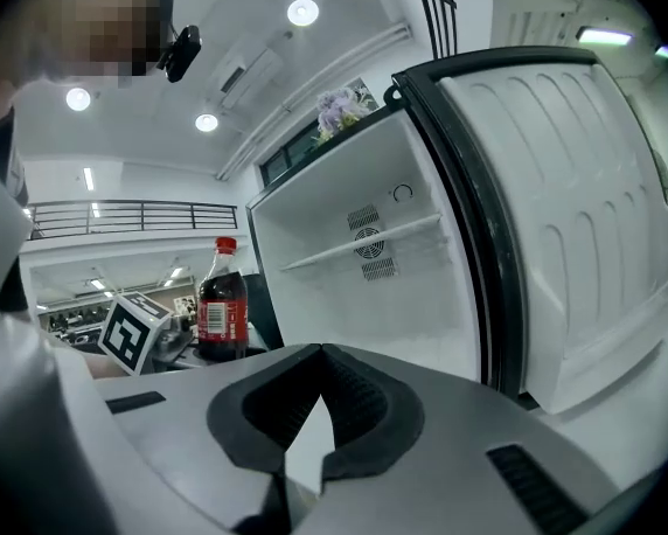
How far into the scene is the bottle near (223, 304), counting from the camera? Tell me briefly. Depth: 0.6ft.
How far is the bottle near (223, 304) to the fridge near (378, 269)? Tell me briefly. Best guess: 1.3ft.
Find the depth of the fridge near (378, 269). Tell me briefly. Looks like 1.5ft.
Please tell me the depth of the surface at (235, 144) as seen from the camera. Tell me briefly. That's 11.9ft.
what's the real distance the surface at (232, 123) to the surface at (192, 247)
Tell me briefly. 10.2ft or so.
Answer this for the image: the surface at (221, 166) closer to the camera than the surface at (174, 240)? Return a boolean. false
